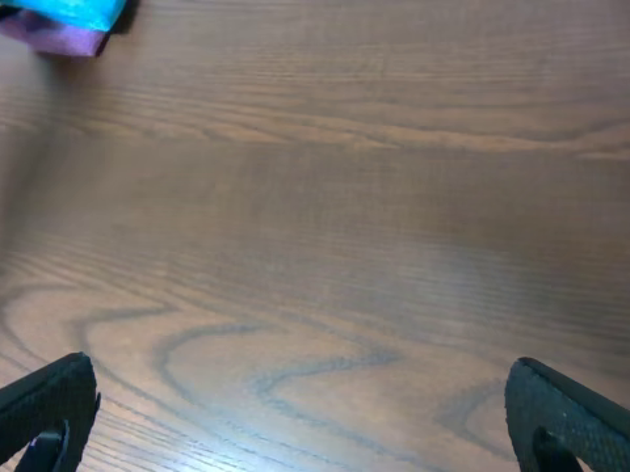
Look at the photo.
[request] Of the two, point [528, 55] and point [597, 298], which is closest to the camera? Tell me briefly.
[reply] Of point [597, 298] and point [528, 55], the one nearer the lens is point [597, 298].
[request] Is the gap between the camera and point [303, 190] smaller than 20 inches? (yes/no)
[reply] yes
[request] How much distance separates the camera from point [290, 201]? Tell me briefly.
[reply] Relative to the camera, point [290, 201] sits at a depth of 15.2 inches.
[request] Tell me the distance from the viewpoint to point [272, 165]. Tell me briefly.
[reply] The range from the camera to point [272, 165] is 16.1 inches.
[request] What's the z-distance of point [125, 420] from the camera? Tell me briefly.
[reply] The distance between the lens and point [125, 420] is 13.3 inches.
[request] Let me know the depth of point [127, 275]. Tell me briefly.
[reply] The distance between the lens and point [127, 275] is 15.6 inches.
